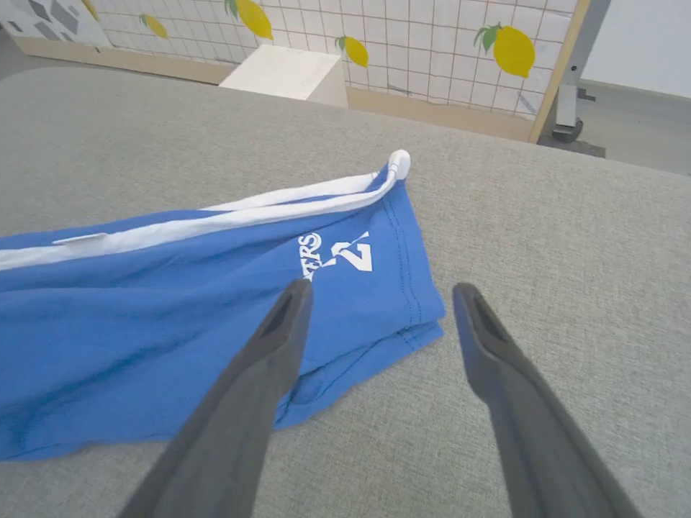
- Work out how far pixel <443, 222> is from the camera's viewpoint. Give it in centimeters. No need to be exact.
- 25 cm.
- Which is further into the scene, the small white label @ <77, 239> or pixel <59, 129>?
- Pixel <59, 129>.
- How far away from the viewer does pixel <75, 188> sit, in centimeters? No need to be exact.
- 32 cm.
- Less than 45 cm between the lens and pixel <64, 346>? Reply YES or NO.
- YES.
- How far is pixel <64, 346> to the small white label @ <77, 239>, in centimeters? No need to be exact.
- 8 cm.
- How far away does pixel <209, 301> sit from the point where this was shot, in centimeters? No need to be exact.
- 21 cm.
